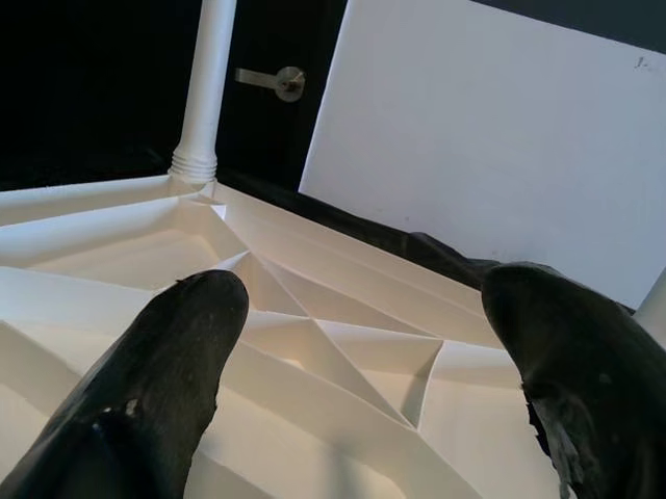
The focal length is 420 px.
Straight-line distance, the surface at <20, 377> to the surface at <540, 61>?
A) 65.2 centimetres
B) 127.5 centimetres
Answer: A
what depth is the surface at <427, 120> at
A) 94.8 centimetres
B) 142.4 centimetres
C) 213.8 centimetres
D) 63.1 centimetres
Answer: D
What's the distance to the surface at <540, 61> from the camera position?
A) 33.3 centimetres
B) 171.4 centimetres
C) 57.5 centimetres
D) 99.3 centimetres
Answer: C
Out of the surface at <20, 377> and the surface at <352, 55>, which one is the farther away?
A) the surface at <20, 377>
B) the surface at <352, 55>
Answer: B
